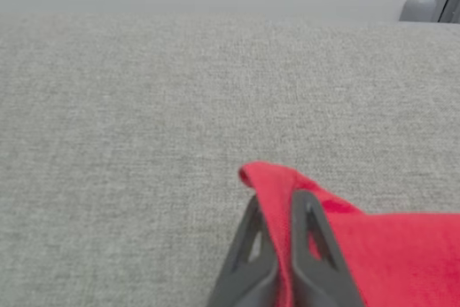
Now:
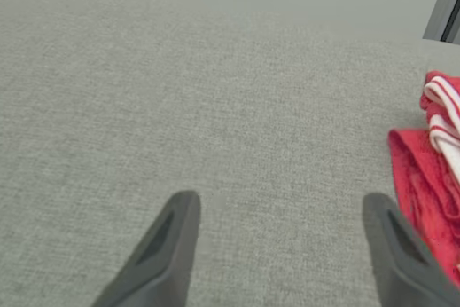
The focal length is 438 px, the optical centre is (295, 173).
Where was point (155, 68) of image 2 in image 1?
out of view
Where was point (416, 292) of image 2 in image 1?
on the gripper
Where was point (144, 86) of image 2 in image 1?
out of view
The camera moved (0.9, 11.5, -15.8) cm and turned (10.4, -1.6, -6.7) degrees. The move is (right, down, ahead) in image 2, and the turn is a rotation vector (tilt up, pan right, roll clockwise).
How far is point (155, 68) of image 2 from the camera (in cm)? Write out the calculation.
Same point in image 1: out of view, so can't triangulate
Depth ≈ 25.9 cm
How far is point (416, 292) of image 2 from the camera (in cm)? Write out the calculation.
Same point in image 1: it moves with the camera, so can't triangulate
Depth ≈ 7.9 cm
